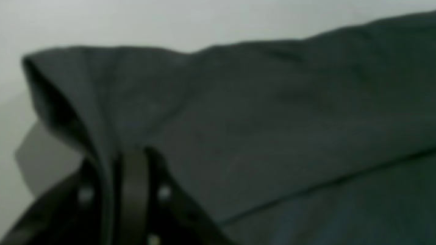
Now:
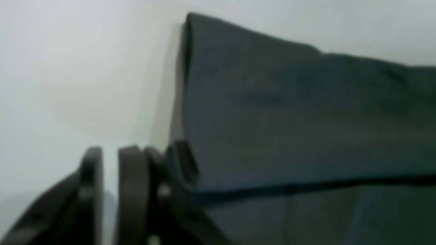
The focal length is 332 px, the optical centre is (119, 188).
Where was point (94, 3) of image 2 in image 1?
out of view
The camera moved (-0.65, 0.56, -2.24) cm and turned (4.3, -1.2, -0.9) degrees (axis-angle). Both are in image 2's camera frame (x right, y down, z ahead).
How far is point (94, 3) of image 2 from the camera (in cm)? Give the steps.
Match in image 1: out of view, so can't triangulate
Depth by eye: about 14.9 cm
